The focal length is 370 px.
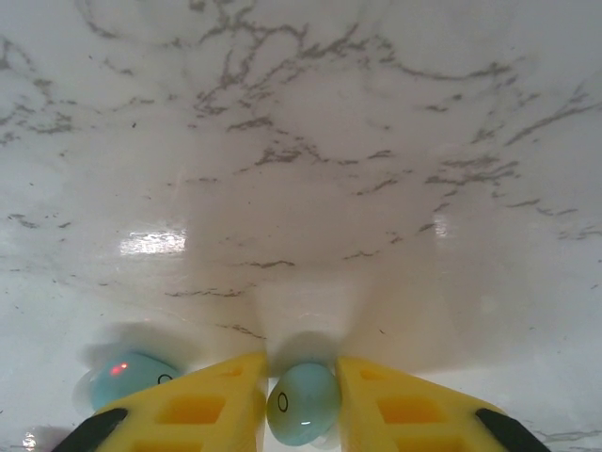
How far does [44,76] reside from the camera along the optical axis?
0.06 metres

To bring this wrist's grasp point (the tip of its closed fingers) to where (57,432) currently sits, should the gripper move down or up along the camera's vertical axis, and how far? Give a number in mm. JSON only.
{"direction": "down", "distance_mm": 28}

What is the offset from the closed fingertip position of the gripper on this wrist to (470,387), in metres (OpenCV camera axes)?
(0.043, 0.005, 0.001)

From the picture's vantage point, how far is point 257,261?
7.5 cm

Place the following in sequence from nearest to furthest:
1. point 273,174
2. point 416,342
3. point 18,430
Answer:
point 273,174
point 416,342
point 18,430

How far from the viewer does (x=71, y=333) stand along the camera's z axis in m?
0.09

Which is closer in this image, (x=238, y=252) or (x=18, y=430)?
(x=238, y=252)

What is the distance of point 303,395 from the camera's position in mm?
85

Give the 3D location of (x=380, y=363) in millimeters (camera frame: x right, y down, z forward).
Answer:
(19, 33, 90)

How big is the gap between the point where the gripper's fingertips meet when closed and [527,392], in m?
0.06

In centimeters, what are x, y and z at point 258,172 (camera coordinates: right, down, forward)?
(-0.7, -1.0, 6.4)

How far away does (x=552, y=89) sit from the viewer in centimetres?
5.5

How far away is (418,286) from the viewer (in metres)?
0.08

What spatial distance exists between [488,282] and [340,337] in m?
0.03

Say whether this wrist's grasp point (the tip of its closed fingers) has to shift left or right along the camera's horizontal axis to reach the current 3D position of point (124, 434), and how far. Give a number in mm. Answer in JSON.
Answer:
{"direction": "left", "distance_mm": 27}

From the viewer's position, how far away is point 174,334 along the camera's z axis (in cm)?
8.8

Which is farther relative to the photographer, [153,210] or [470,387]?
[470,387]

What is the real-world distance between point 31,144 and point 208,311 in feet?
0.15

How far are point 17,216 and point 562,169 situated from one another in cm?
10.0

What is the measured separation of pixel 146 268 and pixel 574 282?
0.09 metres

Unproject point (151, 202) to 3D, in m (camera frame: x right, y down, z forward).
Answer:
(-0.028, -0.005, 0.068)

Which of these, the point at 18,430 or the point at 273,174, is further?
the point at 18,430

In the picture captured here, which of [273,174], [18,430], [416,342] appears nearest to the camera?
[273,174]

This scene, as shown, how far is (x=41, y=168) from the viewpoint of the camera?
66 mm

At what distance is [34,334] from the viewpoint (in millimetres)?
90

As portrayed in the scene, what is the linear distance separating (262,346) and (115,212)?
45mm
